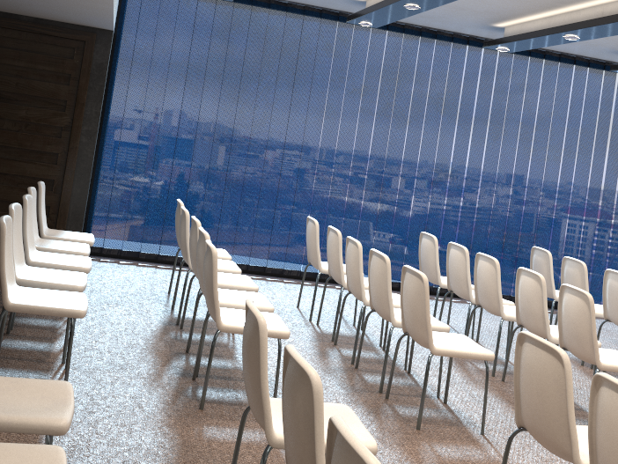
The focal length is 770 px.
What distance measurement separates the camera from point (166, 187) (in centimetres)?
854

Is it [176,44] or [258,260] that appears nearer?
[176,44]

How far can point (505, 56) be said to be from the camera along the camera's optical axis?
9310 millimetres

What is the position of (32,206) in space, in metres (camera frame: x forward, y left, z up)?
(5.64, 2.05, 0.18)

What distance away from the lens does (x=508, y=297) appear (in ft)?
32.0

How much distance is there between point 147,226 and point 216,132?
1288 mm

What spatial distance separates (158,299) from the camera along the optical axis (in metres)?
6.96

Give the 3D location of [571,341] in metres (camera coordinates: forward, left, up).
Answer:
(5.30, -1.71, -0.69)

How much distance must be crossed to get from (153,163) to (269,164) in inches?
51.6

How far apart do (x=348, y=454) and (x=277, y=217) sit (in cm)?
704

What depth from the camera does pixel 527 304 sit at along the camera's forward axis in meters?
5.82

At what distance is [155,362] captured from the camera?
518 centimetres

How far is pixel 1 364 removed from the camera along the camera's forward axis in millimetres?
4626

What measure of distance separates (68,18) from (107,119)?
4.15 feet

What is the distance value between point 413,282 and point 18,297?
91.9 inches

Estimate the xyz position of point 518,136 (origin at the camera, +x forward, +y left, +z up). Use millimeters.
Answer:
(9508, -2550, 1179)

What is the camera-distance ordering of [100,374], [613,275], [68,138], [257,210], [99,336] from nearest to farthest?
1. [100,374]
2. [99,336]
3. [613,275]
4. [68,138]
5. [257,210]

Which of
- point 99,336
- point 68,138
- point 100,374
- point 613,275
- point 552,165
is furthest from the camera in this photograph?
point 552,165

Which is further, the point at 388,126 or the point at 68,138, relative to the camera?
the point at 388,126

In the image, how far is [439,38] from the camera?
9060 mm

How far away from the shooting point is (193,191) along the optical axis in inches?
338

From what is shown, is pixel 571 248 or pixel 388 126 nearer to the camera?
pixel 388 126

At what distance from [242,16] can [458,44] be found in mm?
2632
